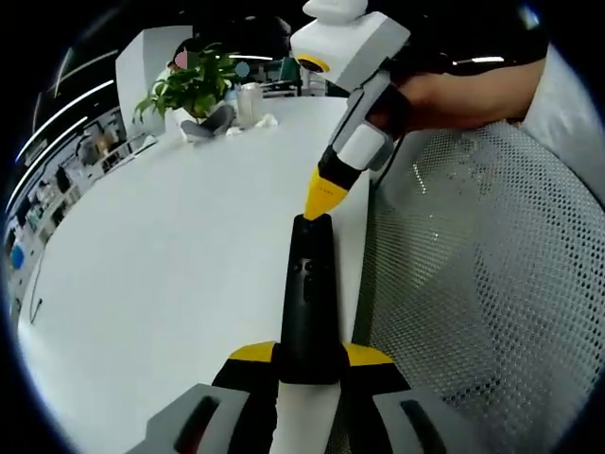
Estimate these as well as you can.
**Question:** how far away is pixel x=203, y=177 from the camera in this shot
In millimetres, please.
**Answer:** 294 millimetres

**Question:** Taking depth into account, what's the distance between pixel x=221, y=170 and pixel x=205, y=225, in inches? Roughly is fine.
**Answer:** 6 inches

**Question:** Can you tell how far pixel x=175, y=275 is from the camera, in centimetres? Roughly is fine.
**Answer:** 16 centimetres

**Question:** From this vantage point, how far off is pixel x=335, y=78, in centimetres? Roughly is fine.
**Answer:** 12 centimetres

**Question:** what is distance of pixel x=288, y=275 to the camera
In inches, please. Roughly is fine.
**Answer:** 6 inches

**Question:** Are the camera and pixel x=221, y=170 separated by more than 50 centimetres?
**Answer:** no

